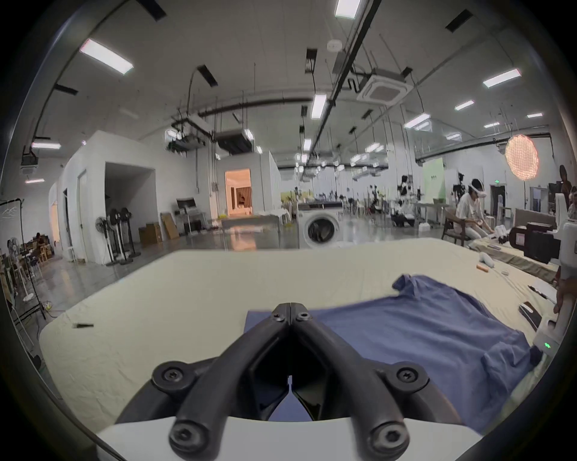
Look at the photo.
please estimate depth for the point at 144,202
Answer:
Its depth is about 412.7 cm.
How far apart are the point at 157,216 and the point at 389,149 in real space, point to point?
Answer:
Roughly 922.3 cm.
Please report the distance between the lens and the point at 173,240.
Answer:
That's 437.2 cm.
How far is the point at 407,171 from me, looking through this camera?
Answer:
Roughly 577.8 cm from the viewpoint.
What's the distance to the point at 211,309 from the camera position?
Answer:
I'd say 44.3 cm.
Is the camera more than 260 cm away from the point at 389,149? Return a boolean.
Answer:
True
